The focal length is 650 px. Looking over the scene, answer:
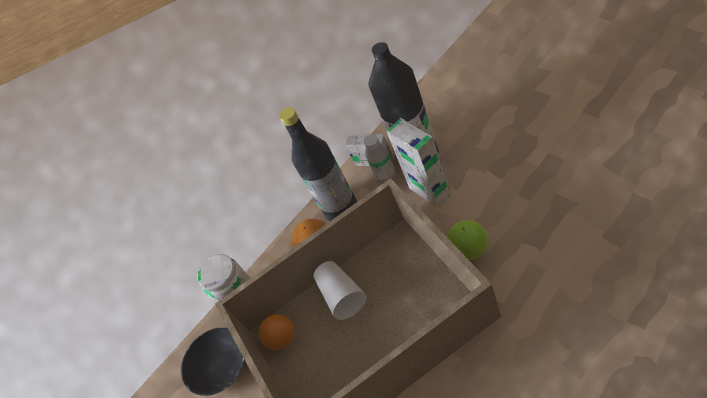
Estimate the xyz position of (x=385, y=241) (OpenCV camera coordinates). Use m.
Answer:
(0.064, 0.084, 1.295)

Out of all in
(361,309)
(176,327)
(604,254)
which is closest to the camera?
(604,254)

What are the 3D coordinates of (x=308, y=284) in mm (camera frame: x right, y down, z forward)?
(-88, 169, 1281)

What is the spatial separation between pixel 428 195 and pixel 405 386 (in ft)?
1.258

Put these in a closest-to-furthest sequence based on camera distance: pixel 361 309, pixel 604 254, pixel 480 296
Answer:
pixel 480 296 → pixel 604 254 → pixel 361 309

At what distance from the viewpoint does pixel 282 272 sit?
47.86 inches

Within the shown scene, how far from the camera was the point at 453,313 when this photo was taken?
3.389 feet

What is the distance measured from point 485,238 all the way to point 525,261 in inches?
3.25

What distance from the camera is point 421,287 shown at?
3.970 feet

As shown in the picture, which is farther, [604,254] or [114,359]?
[114,359]

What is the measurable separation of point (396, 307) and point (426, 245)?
0.138 m

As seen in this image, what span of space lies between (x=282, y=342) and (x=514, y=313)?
418mm

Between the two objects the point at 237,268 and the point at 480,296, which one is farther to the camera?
the point at 237,268

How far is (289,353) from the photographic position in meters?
1.216

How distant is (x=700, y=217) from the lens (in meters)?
1.126

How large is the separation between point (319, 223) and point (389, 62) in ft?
1.124

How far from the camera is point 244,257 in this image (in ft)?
8.383

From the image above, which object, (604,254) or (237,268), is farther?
(237,268)

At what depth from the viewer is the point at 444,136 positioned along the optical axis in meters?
1.409

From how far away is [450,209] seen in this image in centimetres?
129.5

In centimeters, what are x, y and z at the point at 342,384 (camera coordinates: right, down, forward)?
(-1.9, 32.8, 114.7)

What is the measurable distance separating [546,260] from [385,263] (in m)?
0.301

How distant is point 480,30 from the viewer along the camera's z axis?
1.567 meters
